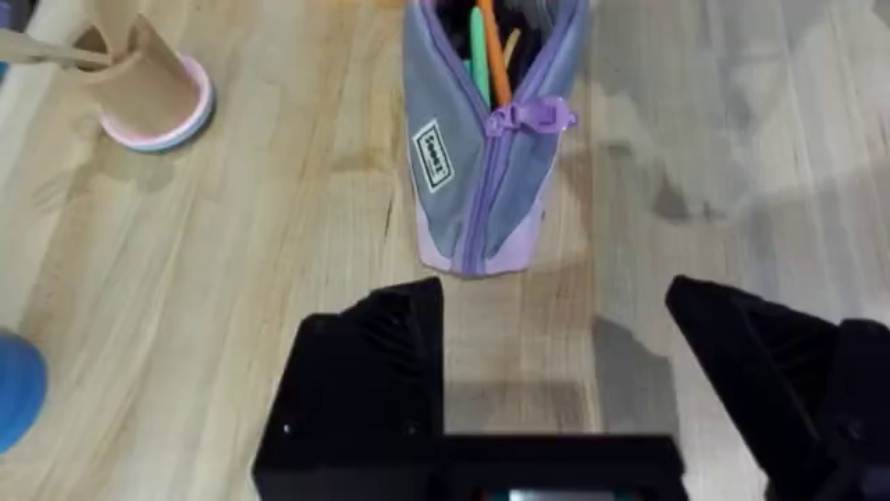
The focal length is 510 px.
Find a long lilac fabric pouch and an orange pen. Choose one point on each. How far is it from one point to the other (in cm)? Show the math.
Long lilac fabric pouch: pixel (480, 150), depth ≈ 26.1 cm
Orange pen: pixel (492, 35), depth ≈ 33.7 cm
Offset in the image plane ≈ 9.3 cm
Depth offset = 33.7 - 26.1 = 7.6 cm
Total distance = sqrt(offset in the image plane^2 + depth offset^2) = sqrt(9.3^2 + 7.6^2) = 12.0 cm
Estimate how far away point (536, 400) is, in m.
0.30
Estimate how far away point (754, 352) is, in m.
0.17
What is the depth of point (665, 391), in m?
0.30
